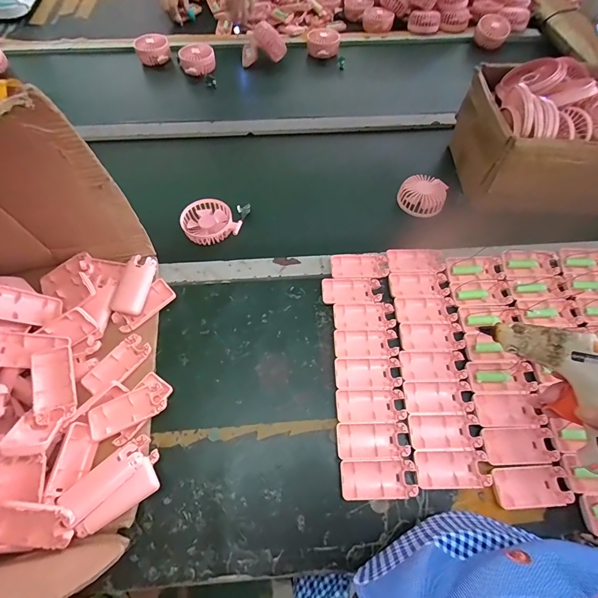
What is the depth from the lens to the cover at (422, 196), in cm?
66.3
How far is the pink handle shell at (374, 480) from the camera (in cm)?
43.9
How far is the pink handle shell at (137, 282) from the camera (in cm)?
53.3
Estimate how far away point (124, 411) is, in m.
0.446
